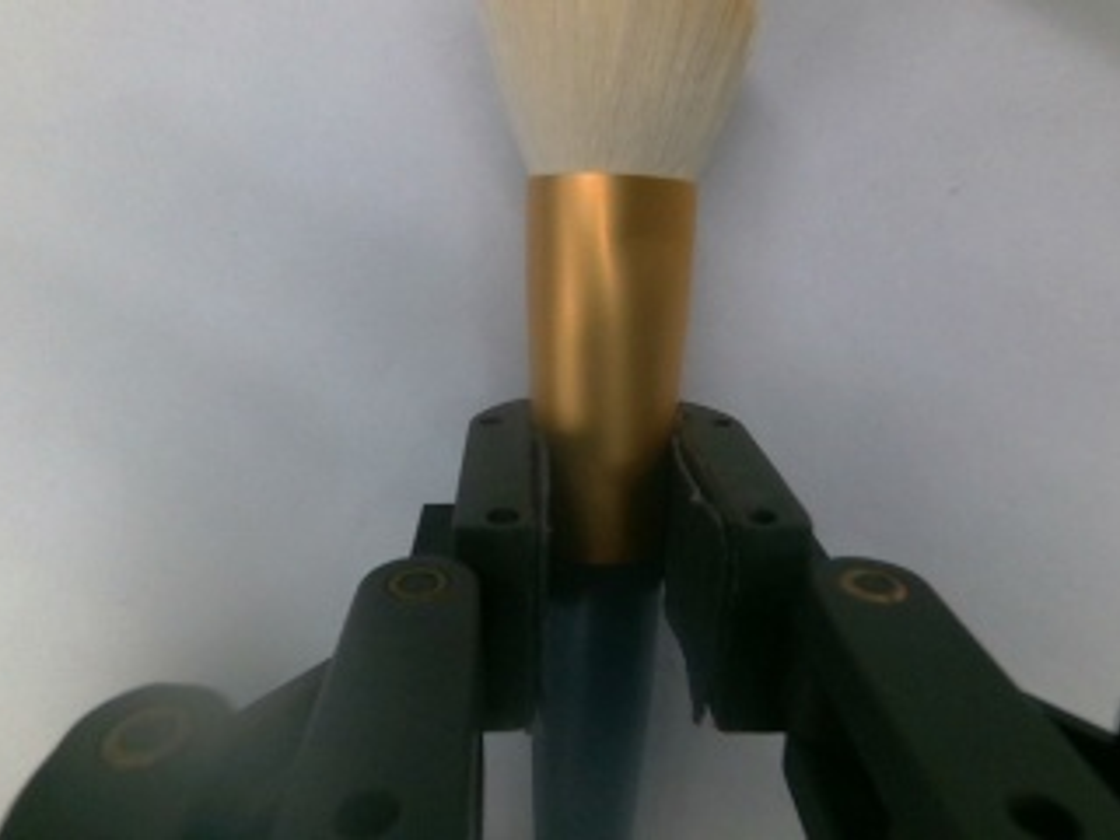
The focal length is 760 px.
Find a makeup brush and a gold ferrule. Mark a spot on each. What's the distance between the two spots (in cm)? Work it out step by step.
Makeup brush: pixel (617, 68), depth ≈ 7.4 cm
Gold ferrule: pixel (610, 222), depth ≈ 7.7 cm
Difference in the image plane ≈ 1.4 cm
Depth difference = 7.7 - 7.4 = 0.3 cm
Straight-line distance = √(difference in the image plane² + depth difference²) = √(1.4² + 0.3²) = 1.4 cm
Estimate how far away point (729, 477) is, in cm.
7.9
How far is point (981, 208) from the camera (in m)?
0.106
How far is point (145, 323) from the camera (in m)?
0.115
